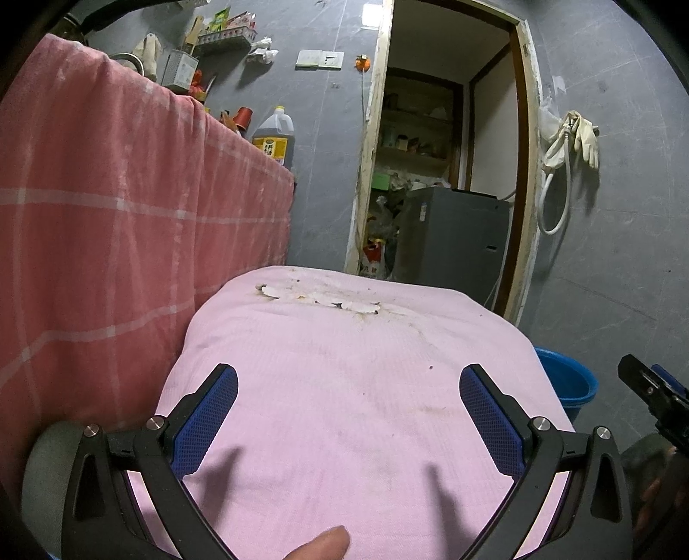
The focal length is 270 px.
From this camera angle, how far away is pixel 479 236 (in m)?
1.261

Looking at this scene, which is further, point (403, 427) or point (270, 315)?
point (270, 315)

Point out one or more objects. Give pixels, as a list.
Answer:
- red checked cloth (108, 194)
- bucket (569, 379)

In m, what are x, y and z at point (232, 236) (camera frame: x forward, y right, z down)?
(0.421, -0.196, -0.092)

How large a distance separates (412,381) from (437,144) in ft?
7.592

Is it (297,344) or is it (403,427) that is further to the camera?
(297,344)

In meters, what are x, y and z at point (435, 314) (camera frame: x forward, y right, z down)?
(0.372, 0.131, 0.036)

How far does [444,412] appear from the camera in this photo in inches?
6.72

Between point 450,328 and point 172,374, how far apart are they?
1.036 ft

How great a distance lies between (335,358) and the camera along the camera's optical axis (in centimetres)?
23.1

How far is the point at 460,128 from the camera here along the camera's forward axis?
181.8 centimetres

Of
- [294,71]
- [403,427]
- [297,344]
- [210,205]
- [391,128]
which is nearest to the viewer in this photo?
[403,427]

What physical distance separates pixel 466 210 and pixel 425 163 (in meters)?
1.038

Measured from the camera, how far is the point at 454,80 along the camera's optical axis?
1681 millimetres

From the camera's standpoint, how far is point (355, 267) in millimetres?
936

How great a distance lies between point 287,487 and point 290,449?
0.027 meters

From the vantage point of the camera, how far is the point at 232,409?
5.95 inches

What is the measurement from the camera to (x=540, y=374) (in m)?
0.245
